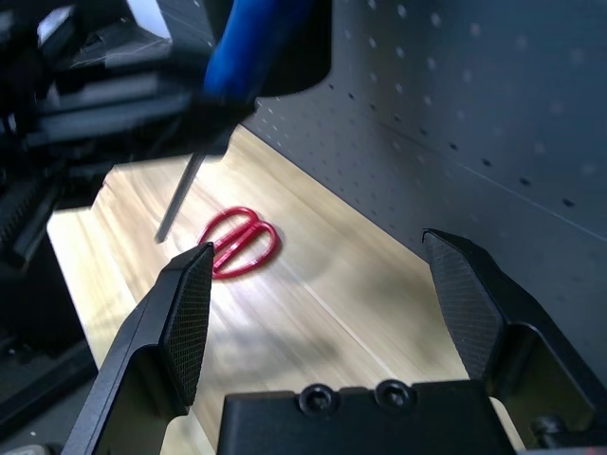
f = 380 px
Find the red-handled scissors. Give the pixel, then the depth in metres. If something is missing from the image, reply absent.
(238, 248), 0.36 metres
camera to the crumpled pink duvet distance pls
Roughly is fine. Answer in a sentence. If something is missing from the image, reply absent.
absent
